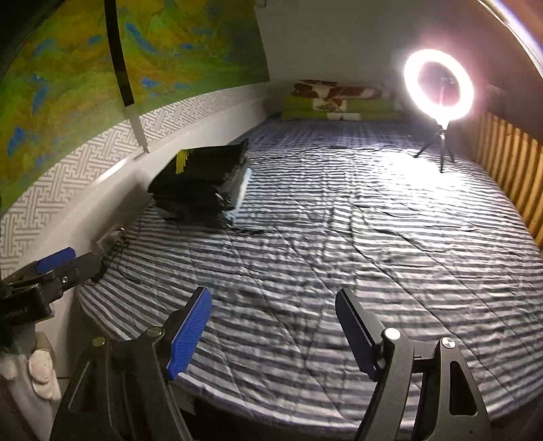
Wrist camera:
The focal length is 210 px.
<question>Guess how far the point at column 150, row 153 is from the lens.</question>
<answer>75.1cm.</answer>
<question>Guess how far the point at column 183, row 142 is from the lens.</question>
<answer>91.5cm.</answer>
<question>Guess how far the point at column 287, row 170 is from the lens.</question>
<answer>72.6cm.</answer>
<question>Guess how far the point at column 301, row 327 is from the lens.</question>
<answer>30.4cm.</answer>
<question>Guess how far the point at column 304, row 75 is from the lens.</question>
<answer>144.8cm.</answer>
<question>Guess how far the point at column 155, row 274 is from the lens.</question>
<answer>45.6cm.</answer>
